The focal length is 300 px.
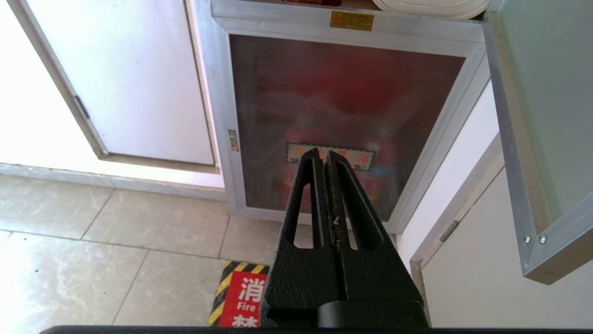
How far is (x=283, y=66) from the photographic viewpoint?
75.5 cm

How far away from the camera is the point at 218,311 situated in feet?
3.687

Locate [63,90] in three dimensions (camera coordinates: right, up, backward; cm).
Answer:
(-88.9, 28.8, -112.0)

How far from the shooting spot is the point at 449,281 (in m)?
0.839

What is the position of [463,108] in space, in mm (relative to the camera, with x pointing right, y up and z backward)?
(420, 150, -769)

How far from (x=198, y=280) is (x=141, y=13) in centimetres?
97.3

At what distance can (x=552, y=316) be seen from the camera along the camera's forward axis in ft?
1.616

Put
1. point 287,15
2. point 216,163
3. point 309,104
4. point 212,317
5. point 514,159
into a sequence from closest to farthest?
point 514,159, point 287,15, point 309,104, point 212,317, point 216,163

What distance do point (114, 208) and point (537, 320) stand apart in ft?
5.104

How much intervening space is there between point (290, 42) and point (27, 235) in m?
1.413

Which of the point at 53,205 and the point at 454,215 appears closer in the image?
the point at 454,215

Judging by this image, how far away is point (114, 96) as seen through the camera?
1.143 meters

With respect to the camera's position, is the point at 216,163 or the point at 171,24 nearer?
the point at 171,24

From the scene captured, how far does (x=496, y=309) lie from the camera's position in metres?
0.628

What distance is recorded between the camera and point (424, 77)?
2.430ft

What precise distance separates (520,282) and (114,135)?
1.462 metres

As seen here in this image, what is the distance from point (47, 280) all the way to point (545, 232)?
1.547 m

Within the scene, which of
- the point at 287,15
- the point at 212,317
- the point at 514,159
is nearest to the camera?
the point at 514,159

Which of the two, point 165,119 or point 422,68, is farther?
point 165,119

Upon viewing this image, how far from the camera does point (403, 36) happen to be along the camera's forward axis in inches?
26.55

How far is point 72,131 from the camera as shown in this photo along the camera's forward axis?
4.123 ft

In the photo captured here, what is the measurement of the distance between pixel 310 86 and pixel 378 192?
1.561ft

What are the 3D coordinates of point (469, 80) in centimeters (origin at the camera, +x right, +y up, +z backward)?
(40.9, 20.7, -72.1)
